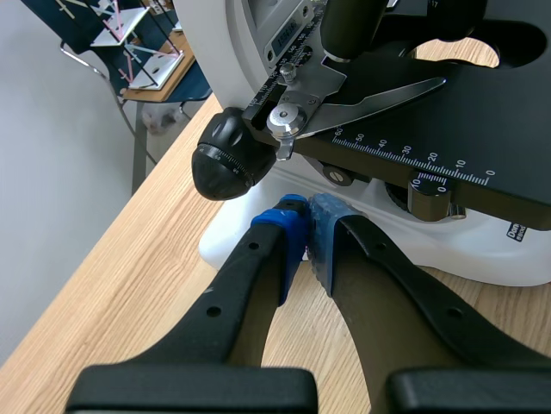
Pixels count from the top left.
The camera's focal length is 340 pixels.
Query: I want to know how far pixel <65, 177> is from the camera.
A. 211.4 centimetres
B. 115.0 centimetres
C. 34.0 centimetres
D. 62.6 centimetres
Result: B
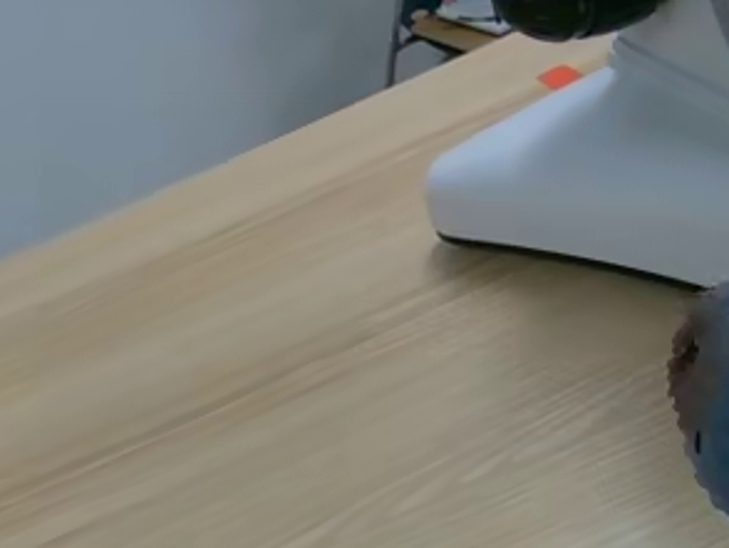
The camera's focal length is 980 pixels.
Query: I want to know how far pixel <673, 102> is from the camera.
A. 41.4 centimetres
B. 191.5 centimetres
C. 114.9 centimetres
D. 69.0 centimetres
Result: A
